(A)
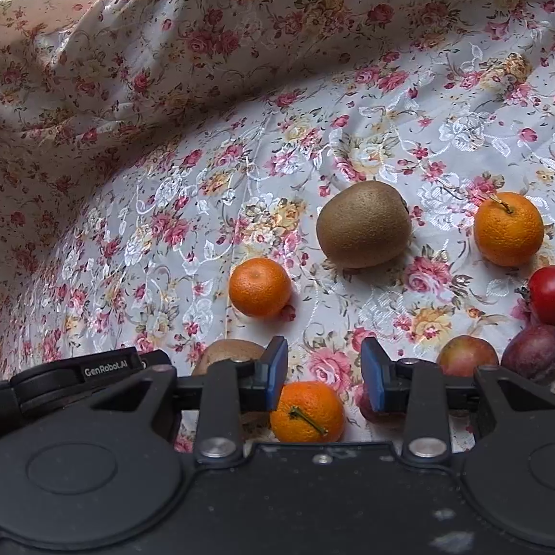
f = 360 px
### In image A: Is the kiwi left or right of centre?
right

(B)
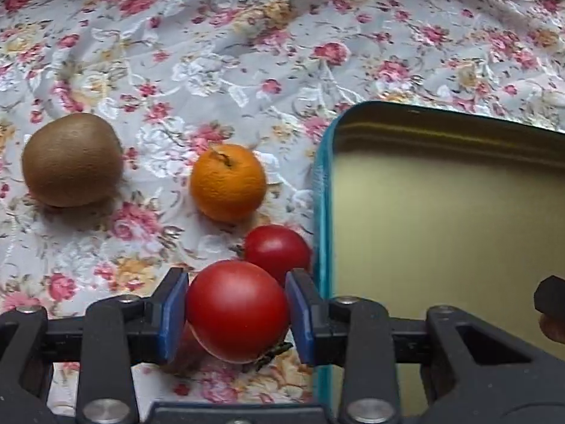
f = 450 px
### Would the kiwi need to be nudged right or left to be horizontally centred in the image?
right

